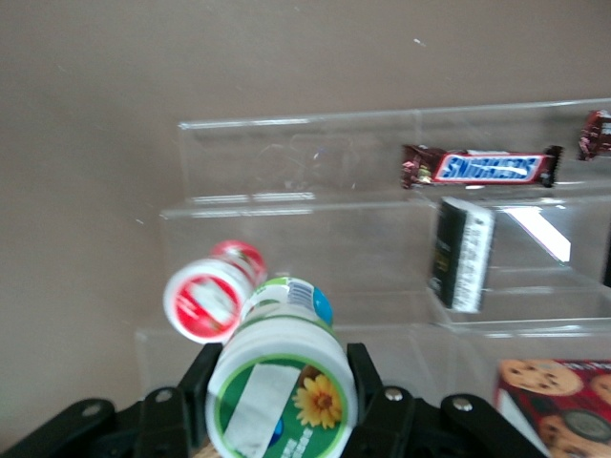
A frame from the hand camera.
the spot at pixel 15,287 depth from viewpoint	16.9 in
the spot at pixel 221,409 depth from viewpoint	4.9 in
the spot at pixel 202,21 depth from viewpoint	14.4 in
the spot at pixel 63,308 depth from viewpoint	17.0 in
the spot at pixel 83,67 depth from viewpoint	14.9 in
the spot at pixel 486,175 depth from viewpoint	13.2 in
